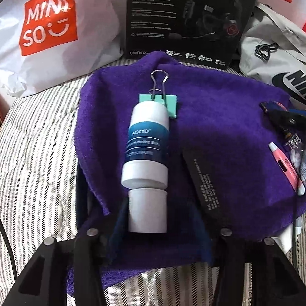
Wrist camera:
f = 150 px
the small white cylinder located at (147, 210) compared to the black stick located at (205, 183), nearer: The small white cylinder.
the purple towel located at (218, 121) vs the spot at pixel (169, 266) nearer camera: The spot at pixel (169, 266).
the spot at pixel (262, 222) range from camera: 11.7 cm.
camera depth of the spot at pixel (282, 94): 19.5 cm.
